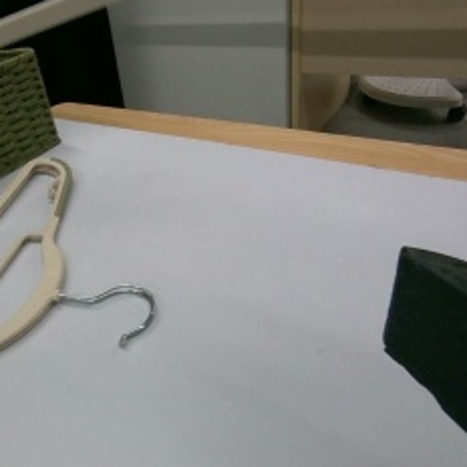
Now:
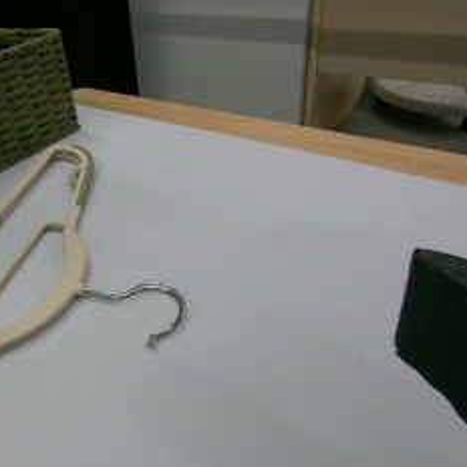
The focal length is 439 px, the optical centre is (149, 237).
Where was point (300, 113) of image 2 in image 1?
[287, 115]
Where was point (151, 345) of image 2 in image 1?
[123, 344]
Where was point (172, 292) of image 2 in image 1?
[144, 294]
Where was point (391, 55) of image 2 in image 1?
[371, 52]
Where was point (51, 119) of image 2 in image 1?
[29, 135]
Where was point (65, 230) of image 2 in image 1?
[44, 241]
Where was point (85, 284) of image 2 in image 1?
[61, 291]
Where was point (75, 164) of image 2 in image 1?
[54, 176]
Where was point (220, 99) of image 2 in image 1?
[207, 105]
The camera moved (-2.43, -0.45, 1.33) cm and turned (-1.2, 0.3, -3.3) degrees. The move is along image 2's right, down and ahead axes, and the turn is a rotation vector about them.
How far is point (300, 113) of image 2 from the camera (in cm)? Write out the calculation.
Same point in image 1: (287, 115)
Lens distortion: small
With the camera's turn undone = (287, 115) rotated by (1.2, -0.3, 3.3) degrees = (292, 113)
Disparity in x = 292 - 300 = -8 px, too small to triangulate
Depth by eye ≈ 152.3 cm
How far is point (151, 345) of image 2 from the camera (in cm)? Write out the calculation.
Same point in image 1: (123, 344)
Lens distortion: small
With the camera's turn undone = (123, 344) rotated by (1.2, -0.3, 3.3) degrees = (115, 333)
Disparity in x = 115 - 151 = -36 px
Pixels from centre = 115 - 149 = -34 px
Depth = (focal length * move right - pixels from centre * move ahead) / disparity = (439 * (-2.43) - (-34) * 1.33) / (-36) = (-1066.77 - (-45.22)) / (-36) = -1021.55 / (-36) = 28.4 cm
